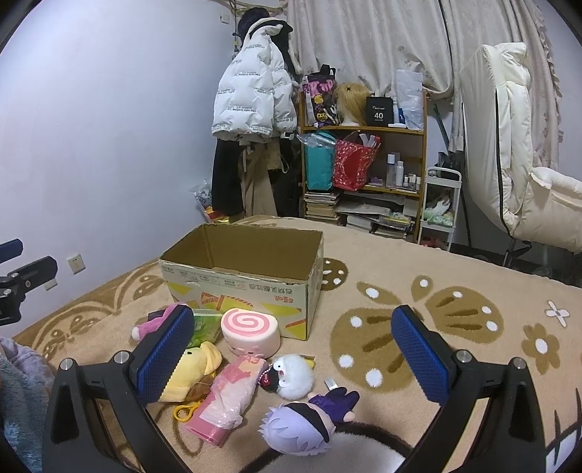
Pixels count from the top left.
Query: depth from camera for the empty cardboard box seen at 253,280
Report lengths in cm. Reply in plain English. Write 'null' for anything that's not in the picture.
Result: The empty cardboard box seen at 253,280 appears at a camera distance of 28.7 centimeters.
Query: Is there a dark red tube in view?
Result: No.
